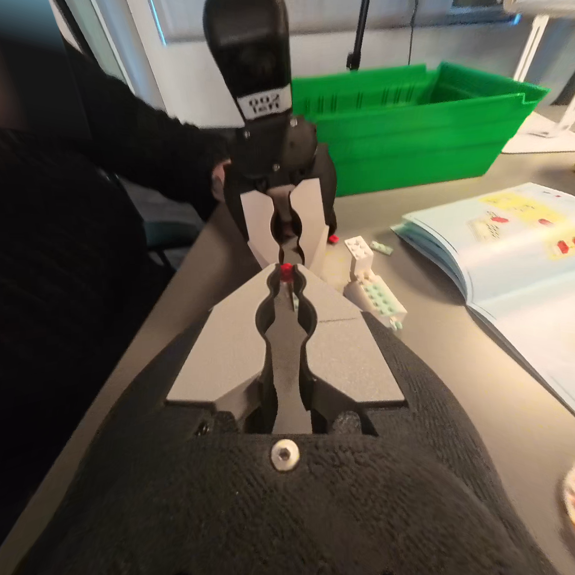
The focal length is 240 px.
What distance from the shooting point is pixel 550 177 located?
1.140 ft

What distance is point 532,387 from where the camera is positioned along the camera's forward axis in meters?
0.170

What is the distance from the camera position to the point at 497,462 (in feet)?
0.472

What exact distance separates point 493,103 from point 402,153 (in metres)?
0.101

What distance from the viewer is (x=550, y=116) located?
1.626ft

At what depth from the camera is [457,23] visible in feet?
6.226

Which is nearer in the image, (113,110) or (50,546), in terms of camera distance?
(50,546)

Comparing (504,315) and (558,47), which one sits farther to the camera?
(558,47)

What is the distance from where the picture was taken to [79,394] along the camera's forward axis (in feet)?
0.689

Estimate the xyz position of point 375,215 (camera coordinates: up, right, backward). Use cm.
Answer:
(9.3, 11.3, -31.2)

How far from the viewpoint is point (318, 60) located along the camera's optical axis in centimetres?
216.9

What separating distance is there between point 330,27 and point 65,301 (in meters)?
2.951

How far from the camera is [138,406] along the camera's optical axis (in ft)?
0.208

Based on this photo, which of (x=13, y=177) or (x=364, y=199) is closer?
(x=13, y=177)

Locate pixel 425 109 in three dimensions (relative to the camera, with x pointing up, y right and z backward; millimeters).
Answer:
(195, 151, -264)

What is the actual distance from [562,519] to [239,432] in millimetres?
192

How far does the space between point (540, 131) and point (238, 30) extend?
594mm
